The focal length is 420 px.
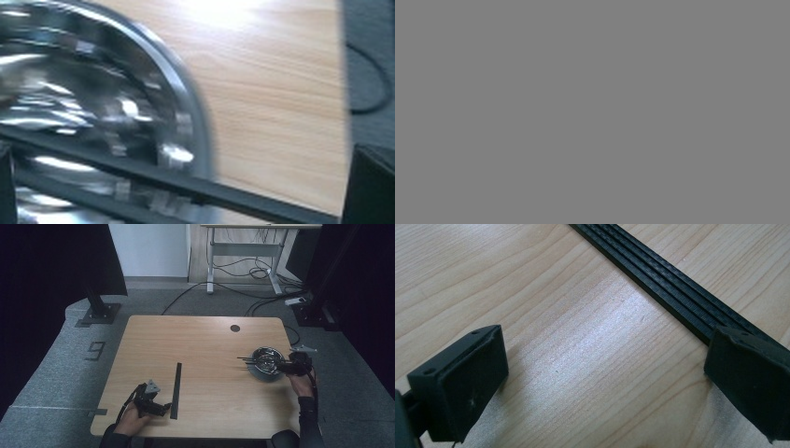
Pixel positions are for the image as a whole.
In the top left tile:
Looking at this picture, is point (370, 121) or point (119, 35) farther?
point (370, 121)

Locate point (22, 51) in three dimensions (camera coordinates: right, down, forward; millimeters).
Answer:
(-75, -26, 174)

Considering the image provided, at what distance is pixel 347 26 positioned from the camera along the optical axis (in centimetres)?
129.7

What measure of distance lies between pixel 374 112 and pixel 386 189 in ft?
3.652

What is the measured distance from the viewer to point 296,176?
8.03 inches

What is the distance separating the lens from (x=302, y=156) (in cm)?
21.1

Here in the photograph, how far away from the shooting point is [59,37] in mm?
174

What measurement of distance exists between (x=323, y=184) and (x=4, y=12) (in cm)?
16.0

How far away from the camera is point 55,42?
174mm

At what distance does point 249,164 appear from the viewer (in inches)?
7.96

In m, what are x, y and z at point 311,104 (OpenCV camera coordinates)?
(0.059, -0.004, 0.232)

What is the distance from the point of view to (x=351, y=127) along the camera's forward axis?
107.9 cm

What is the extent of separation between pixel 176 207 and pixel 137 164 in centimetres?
1.9

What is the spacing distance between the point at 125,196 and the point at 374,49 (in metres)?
1.225

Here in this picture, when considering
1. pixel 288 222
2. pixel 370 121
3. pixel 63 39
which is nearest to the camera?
pixel 288 222

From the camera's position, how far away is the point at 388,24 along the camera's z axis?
133.5cm

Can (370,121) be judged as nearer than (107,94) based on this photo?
No

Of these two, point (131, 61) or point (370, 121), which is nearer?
point (131, 61)

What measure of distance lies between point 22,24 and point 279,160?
0.131m

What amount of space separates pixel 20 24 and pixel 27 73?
2.1cm

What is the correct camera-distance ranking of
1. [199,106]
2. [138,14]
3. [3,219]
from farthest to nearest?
[138,14] > [199,106] > [3,219]

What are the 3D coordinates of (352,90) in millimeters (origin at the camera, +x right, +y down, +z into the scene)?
(393, -52, 1153)

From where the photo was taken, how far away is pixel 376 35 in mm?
1294
